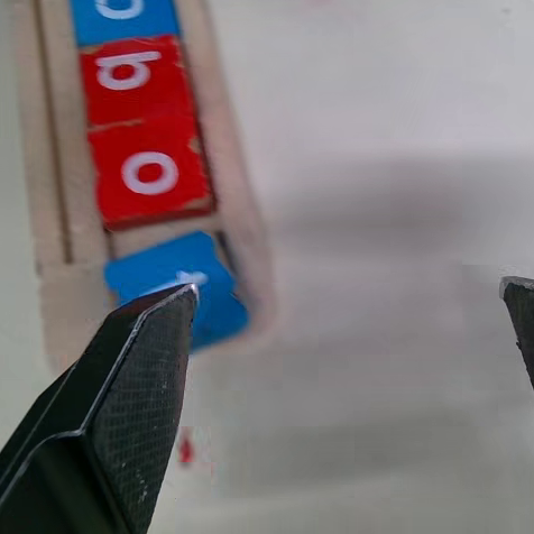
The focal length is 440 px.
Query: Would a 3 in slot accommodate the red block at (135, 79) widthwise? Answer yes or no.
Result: yes
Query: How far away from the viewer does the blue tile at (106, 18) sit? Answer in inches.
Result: 5.5 in from the camera.
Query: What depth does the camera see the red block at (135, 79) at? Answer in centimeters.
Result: About 13.4 cm.
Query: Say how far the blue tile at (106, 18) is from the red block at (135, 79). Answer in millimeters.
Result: Looks like 25 mm.
